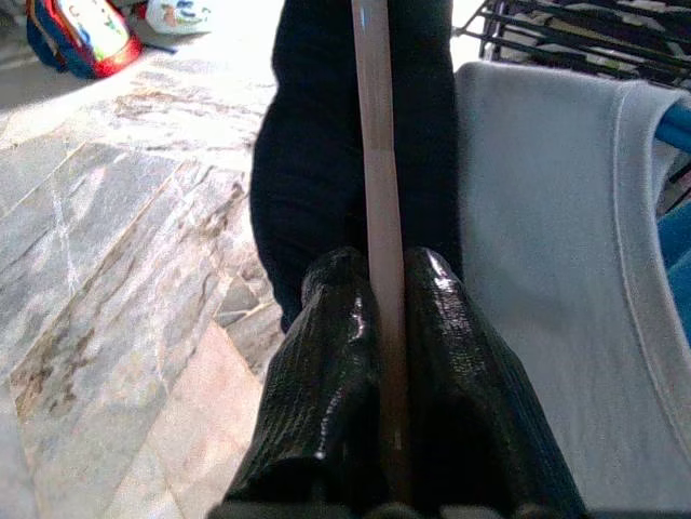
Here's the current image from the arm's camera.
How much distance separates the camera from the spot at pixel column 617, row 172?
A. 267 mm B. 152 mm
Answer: B. 152 mm
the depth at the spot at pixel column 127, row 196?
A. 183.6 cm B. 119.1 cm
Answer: B. 119.1 cm
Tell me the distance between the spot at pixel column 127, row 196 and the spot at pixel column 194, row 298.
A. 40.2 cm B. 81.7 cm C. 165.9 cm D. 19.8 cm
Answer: A. 40.2 cm
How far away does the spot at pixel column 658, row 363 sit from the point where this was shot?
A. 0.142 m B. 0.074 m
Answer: A. 0.142 m
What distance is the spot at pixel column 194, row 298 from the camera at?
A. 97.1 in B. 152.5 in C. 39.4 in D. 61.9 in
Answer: C. 39.4 in
